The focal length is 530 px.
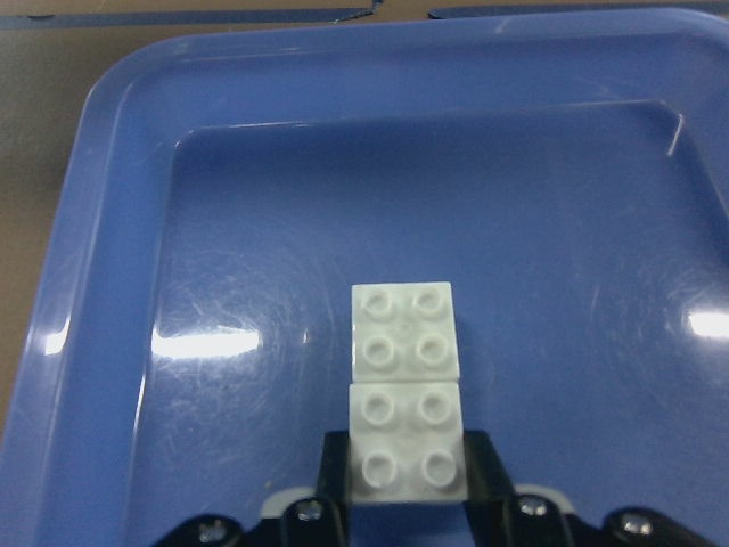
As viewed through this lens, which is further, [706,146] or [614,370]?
[706,146]

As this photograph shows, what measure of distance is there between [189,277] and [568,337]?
0.138 metres

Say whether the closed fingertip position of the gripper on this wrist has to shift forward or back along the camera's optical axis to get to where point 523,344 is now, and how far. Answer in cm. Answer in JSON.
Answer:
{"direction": "forward", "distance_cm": 2.0}

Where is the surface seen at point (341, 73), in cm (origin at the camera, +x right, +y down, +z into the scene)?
(-1.2, -8.0, 21.5)

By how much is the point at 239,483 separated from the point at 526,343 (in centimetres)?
10.4

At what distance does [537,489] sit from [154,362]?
0.130 meters

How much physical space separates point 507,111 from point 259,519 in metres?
0.186

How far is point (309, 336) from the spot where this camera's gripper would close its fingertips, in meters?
0.055

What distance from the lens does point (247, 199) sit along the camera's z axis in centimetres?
21.2

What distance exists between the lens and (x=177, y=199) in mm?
213

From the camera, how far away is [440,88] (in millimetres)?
222

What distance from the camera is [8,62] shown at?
0.843 feet

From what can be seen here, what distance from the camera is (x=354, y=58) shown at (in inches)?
8.32

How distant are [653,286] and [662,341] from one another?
0.068ft

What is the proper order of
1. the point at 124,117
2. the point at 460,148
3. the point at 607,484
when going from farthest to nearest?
the point at 460,148, the point at 124,117, the point at 607,484

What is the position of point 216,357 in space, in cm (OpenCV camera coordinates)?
(-5.3, 3.0, 18.1)

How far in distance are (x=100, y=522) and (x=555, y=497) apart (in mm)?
134

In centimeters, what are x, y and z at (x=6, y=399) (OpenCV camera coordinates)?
(-12.4, 4.4, 17.7)

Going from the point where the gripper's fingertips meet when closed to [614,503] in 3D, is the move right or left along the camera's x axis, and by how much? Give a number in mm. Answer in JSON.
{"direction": "right", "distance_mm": 62}

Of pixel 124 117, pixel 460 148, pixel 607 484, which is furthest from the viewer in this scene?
pixel 460 148

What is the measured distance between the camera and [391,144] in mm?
223

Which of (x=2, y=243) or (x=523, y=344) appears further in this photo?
(x=2, y=243)

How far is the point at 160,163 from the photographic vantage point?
0.217 m

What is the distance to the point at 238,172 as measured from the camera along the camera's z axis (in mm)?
218

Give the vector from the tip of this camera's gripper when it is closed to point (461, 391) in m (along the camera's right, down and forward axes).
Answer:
(0.019, -0.020, 0.014)

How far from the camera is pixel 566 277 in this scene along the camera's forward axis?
7.55 inches

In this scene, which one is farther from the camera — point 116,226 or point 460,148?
point 460,148
